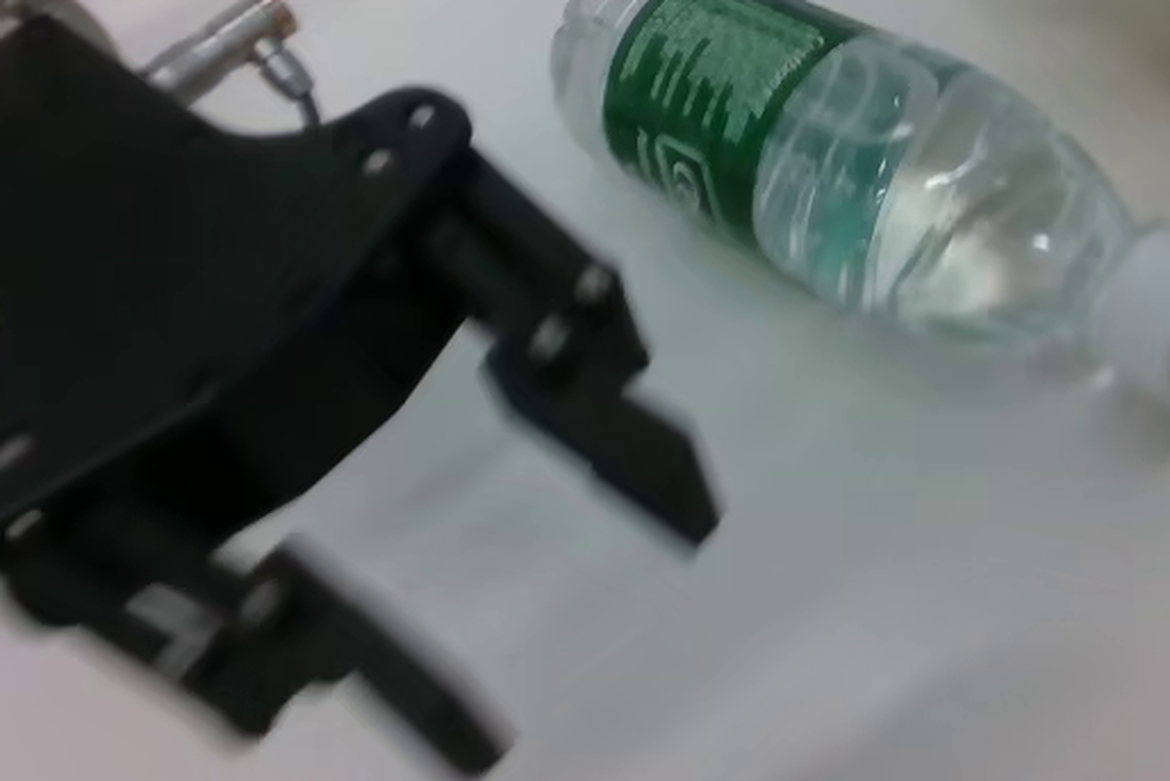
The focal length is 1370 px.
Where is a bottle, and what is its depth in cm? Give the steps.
Position in the image: (891, 178)
Opposite edges: (845, 309), (953, 58)
Span in the image = sqrt((953 - 845)^2 + (309 - 58)^2) = 273 px
Actual span: about 5.8 cm
Depth = focal length * actual span / span in the image = 1370 * 5.8 / 273 = 29.1 cm
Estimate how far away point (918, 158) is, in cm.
28.1
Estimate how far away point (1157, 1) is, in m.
0.358
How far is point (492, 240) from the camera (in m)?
0.186
